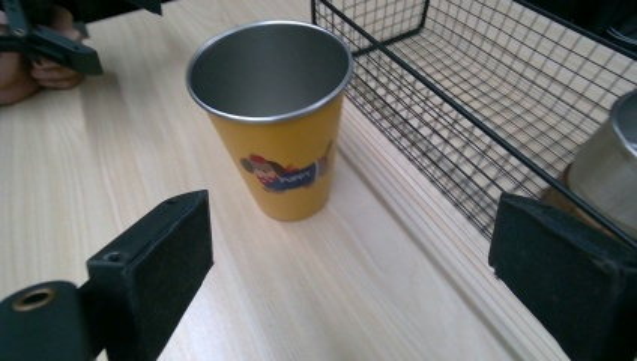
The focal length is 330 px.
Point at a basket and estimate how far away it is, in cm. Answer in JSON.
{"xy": [487, 86], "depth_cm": 32.4}
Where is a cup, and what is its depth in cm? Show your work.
Position in the image: (268, 75)
Opposite edges: (242, 27), (331, 174)
Size in pixels = sqrt((331 - 242)^2 + (174 - 27)^2) = 172 px
True size: about 10.4 cm
Distance from the camera = focal length * true size / size in pixels = 330 * 10.4 / 172 = 20.0 cm
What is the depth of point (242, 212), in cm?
24.7
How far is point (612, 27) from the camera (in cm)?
154.2
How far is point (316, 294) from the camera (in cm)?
20.9
